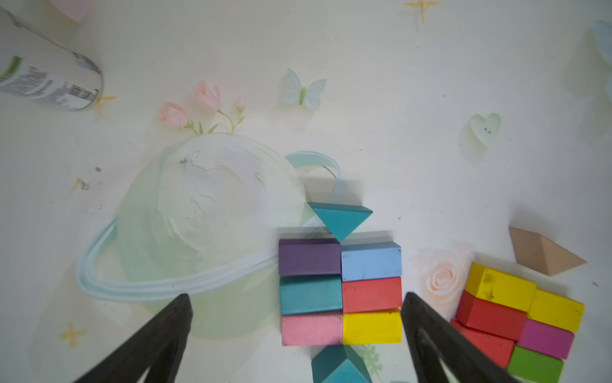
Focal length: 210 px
How much do the fingers need to go left or right to get in line with the teal block seen at (309, 294) (m)? right by 0.009
Up or down in the image to point at the green brick seen at (534, 366)? down
Which side would I find the green brick seen at (534, 366) on relative to my fingers, left or right? right
How far forward, along the gripper's axis, is the teal block seen at (309, 294) from the tips of the jaws (m)? Just the number. 0.077
find the forward offset of the green brick seen at (534, 366) from the fingertips along the approach axis
[m] Just the number. 0.059
